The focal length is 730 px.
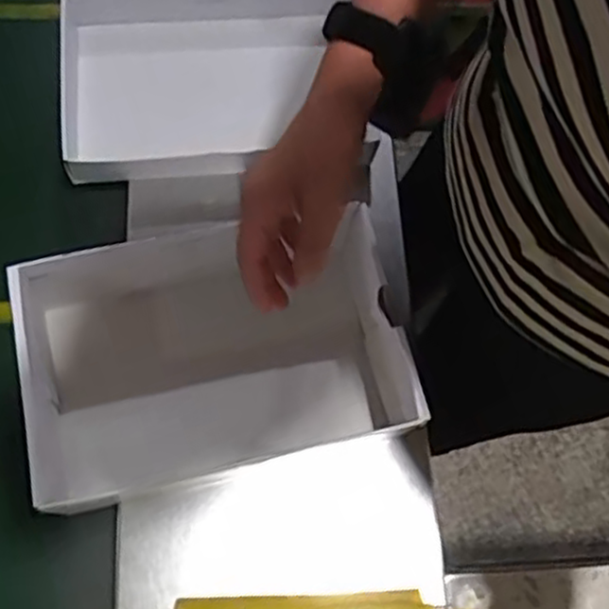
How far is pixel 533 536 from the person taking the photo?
139.4 centimetres

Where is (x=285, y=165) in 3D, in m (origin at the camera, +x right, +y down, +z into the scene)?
(-0.012, -0.088, 0.455)

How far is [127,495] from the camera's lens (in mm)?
629

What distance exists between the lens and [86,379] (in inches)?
25.62

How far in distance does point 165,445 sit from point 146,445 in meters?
0.016

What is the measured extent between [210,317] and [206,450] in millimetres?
116

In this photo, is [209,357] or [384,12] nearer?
[384,12]

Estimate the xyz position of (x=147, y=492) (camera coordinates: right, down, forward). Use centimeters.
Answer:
(-13.4, 15.9, 63.2)

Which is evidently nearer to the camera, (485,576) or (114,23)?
(485,576)

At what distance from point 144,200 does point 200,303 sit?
0.443ft

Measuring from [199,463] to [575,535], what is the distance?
100.1cm

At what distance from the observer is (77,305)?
0.660 meters

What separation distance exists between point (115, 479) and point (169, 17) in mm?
471

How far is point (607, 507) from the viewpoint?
1422mm

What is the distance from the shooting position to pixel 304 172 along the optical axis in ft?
1.497

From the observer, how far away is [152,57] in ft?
2.438

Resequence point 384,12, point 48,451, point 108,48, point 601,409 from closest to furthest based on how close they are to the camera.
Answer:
point 384,12
point 48,451
point 108,48
point 601,409

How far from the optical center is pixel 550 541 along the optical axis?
4.582ft

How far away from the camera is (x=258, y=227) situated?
0.463m

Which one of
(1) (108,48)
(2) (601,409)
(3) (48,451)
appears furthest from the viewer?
(2) (601,409)

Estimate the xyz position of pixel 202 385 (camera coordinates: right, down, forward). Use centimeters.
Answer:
(-9.1, 7.1, 65.6)

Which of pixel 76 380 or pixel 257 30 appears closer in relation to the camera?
pixel 76 380

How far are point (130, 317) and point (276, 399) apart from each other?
0.154 m
